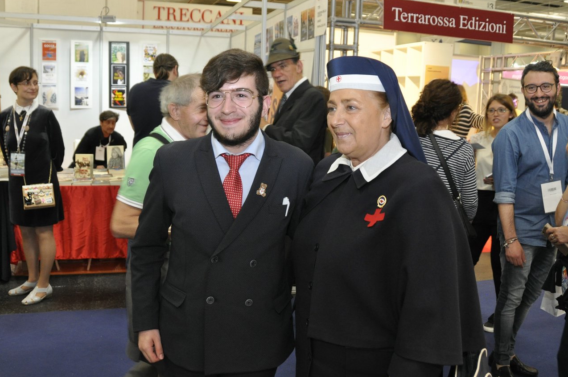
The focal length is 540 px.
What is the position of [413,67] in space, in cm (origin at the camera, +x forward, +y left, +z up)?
(1169, -279, 263)

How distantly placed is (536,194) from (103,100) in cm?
645

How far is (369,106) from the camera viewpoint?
151cm

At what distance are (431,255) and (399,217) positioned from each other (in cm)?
12

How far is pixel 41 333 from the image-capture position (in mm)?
3653

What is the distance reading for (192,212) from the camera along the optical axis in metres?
1.59

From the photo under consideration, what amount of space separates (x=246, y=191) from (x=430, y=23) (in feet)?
17.3

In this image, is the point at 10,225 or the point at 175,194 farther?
the point at 10,225

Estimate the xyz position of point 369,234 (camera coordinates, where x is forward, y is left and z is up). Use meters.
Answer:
(1.43, -0.23, -0.12)

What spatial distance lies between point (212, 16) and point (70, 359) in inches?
395

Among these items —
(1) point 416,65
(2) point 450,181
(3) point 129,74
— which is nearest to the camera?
(2) point 450,181

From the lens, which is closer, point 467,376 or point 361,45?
point 467,376

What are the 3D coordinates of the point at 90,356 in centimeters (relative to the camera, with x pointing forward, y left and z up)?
(334, 120, -104)

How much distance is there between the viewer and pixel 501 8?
54.2ft

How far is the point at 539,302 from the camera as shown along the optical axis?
472 centimetres

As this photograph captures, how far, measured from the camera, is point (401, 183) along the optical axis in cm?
142

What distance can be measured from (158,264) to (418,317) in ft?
2.75

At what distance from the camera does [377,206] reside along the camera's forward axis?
1445 mm

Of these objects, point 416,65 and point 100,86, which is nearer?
point 100,86

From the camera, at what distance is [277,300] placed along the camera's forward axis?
1.65 metres

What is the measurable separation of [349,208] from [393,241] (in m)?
0.16

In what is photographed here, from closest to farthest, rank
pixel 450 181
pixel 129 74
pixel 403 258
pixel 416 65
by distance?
pixel 403 258 < pixel 450 181 < pixel 129 74 < pixel 416 65

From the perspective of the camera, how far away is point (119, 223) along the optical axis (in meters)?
2.14
